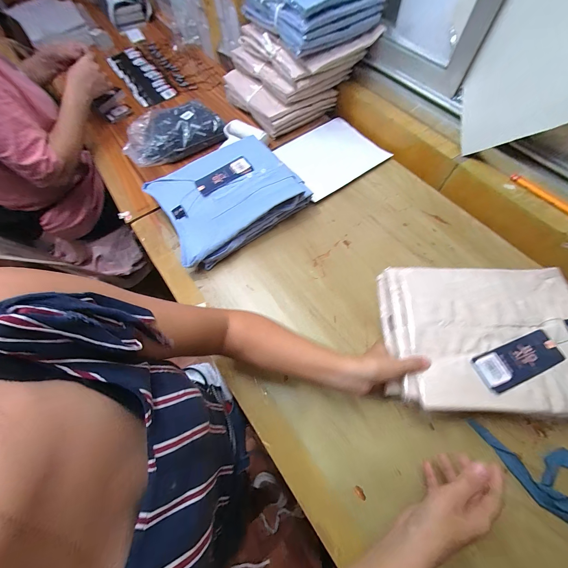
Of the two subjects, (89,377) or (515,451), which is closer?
(89,377)

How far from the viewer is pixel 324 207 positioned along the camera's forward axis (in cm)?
57.0

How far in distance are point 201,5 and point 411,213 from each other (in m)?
0.910

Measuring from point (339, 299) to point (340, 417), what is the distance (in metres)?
0.200

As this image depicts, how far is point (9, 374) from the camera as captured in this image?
14.6 cm

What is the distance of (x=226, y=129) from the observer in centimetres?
66.2

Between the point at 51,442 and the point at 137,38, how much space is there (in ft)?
4.819

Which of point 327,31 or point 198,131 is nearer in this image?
point 327,31

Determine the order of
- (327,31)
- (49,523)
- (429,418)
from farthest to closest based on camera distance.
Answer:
1. (327,31)
2. (429,418)
3. (49,523)

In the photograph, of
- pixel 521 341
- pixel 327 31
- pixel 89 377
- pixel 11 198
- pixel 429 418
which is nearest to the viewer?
pixel 89 377

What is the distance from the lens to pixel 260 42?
0.632m

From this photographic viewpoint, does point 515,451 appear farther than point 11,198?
No

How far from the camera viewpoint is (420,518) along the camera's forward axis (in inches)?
9.74

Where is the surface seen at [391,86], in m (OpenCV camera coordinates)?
(0.261, -0.480, 0.612)

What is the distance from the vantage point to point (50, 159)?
57.3 cm

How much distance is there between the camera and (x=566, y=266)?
46.1 cm

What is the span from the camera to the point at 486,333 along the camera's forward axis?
354 millimetres

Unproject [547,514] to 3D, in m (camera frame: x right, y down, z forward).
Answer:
(0.353, 0.310, 0.337)

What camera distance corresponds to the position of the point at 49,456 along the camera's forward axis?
13.9 cm

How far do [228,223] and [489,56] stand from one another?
1.870 feet

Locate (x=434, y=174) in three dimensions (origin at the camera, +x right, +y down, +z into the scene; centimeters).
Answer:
(35.5, -25.8, 59.2)

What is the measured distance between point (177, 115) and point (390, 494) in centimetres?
88.5

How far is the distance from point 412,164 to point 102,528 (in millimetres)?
780
